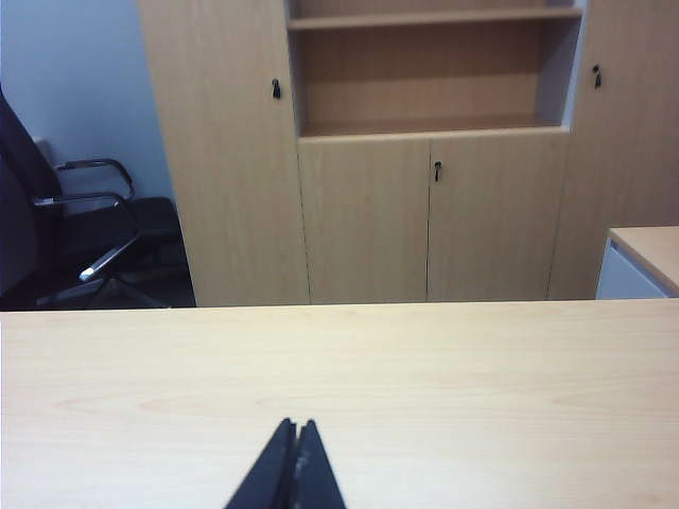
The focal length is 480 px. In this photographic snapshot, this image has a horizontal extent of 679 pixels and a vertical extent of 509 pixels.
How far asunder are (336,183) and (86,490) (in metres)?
1.537

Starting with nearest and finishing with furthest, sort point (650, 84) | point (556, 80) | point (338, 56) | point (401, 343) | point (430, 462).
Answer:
point (430, 462) < point (401, 343) < point (650, 84) < point (556, 80) < point (338, 56)

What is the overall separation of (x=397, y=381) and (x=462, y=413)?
8.8 centimetres

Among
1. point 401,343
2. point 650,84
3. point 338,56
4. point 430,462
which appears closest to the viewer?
point 430,462

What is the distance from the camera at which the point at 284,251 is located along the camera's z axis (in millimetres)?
2040

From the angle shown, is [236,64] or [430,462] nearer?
[430,462]

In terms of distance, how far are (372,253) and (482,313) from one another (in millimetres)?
1314

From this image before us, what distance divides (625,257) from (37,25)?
2501mm

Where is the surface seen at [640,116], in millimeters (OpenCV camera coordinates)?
(1077, -500, 1770)

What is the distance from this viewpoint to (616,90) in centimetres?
173.4

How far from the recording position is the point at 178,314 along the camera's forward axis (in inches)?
29.94

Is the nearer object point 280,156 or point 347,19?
point 347,19

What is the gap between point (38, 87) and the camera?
7.412 ft

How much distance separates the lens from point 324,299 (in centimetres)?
214.2

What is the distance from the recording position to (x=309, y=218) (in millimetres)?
1971

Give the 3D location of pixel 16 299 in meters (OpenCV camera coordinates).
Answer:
(-1.457, 0.207, 2.143)

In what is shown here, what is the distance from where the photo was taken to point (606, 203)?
1911 millimetres

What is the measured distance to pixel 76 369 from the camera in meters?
0.641

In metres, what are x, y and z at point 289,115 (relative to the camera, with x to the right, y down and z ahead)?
(-0.210, -0.513, 1.795)

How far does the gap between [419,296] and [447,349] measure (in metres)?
1.486

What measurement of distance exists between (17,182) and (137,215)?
50.7 cm

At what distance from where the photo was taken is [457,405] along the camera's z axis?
55.0cm

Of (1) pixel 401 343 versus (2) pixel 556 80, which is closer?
(1) pixel 401 343
